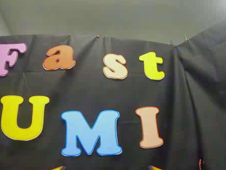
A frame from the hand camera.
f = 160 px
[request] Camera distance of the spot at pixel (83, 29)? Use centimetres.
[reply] 294.1 centimetres
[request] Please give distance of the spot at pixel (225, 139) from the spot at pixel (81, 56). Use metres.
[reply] 1.151 metres
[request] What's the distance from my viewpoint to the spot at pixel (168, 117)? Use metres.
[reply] 1.071 metres
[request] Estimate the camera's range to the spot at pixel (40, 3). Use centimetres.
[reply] 239.1 centimetres
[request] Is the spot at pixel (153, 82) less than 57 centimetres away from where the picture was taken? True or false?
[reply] false
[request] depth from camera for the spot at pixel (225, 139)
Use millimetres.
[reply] 696 millimetres
